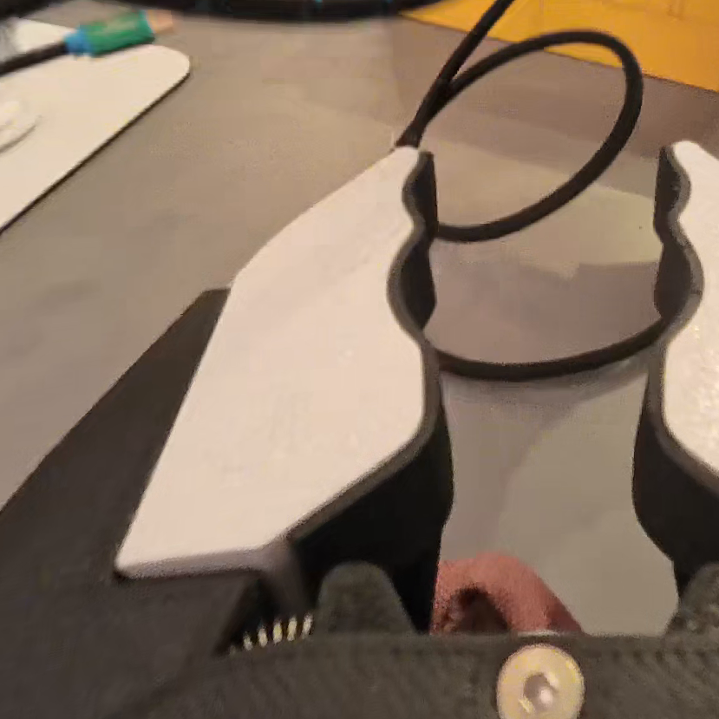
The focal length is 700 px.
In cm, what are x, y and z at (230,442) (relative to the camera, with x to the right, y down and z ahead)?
(-1.2, 0.7, 8.0)

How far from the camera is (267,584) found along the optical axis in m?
0.071

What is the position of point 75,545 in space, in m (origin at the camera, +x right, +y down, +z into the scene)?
(-0.023, 0.015, 0.076)

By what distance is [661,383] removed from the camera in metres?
0.074

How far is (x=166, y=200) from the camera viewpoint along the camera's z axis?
404 mm

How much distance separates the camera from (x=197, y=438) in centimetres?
8.2

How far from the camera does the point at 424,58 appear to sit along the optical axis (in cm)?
46.5

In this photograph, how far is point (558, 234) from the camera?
0.351 metres

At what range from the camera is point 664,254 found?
0.305 ft

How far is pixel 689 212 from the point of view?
9.3cm

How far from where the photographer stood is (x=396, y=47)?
47.8cm

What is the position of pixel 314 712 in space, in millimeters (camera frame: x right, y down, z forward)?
(-2, 23, 57)
